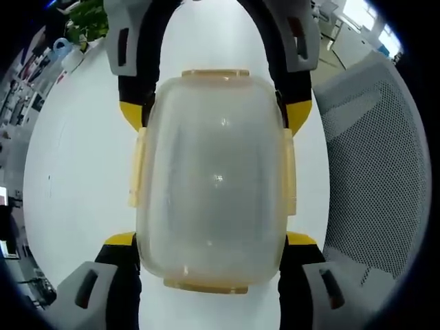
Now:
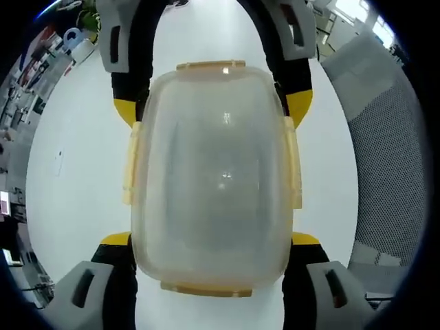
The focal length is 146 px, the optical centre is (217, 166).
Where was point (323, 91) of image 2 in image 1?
[305, 135]
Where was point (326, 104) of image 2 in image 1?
[305, 154]
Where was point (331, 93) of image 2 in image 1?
[315, 137]
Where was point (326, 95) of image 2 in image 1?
[307, 141]
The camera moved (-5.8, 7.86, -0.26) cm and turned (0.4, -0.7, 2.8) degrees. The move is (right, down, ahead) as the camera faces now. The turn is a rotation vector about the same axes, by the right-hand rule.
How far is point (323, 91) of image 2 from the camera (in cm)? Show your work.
Match in image 1: (305, 135)
Lens distortion: too large to triangulate
Depth ~ 17.1 cm
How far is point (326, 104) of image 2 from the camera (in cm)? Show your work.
Match in image 1: (305, 154)
Lens distortion: too large to triangulate
Depth ~ 16.6 cm
